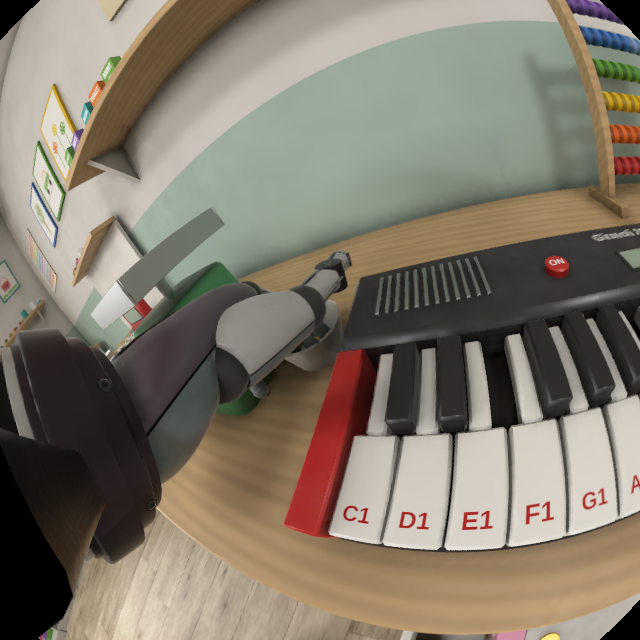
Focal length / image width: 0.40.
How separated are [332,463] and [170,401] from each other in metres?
0.09

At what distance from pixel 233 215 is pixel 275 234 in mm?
102

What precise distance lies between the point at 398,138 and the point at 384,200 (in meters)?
0.11

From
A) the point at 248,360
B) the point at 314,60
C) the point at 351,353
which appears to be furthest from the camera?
the point at 314,60

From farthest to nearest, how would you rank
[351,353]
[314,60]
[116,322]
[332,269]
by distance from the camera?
[116,322] → [314,60] → [351,353] → [332,269]

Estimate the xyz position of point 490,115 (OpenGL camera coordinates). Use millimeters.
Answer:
(252, 302, -231)

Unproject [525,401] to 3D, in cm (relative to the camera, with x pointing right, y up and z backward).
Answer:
(9.6, -3.8, -8.9)

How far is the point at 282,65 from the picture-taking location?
0.843 ft

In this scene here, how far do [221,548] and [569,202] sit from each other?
0.56 metres

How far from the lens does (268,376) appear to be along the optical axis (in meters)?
0.25

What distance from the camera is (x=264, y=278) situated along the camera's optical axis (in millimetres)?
498

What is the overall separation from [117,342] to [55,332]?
177.3cm

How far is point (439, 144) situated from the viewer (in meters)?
0.29

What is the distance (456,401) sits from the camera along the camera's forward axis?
102 mm

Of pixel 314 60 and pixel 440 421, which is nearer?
pixel 440 421

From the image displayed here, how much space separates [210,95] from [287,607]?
53.22 inches

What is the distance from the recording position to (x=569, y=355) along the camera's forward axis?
87mm

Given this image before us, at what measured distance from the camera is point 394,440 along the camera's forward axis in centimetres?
11.2

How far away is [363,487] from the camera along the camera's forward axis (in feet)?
0.33

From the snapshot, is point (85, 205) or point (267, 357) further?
point (85, 205)

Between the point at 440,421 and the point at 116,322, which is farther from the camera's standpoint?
the point at 116,322

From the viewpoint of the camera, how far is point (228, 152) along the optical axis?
1.268ft

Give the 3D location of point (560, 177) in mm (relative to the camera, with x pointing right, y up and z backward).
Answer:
(398, 236, -241)
